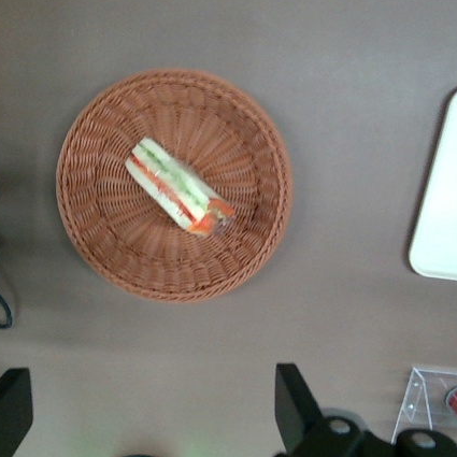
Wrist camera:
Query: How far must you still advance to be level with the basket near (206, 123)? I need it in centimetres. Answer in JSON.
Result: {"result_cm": 40.0}
